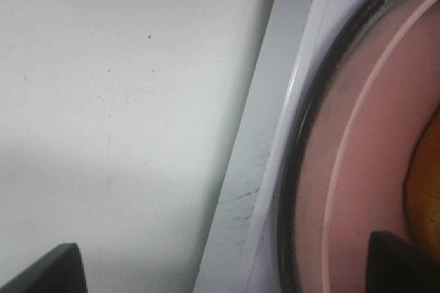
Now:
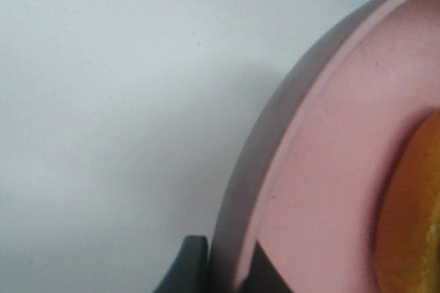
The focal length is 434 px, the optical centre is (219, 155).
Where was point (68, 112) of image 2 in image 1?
out of view
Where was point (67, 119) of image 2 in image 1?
out of view
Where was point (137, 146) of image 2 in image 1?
out of view
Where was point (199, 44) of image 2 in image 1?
out of view
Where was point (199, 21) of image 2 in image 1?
out of view
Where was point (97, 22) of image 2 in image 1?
out of view
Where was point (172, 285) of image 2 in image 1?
on the gripper
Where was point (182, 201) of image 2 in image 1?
out of view
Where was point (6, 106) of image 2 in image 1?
out of view
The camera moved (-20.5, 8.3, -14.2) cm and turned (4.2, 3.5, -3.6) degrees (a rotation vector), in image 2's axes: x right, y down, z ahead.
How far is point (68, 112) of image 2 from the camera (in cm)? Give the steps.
Match in image 1: out of view, so can't triangulate
Depth ~ 19.3 cm
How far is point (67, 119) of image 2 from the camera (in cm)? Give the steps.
Match in image 1: out of view, so can't triangulate
Depth ~ 19.3 cm
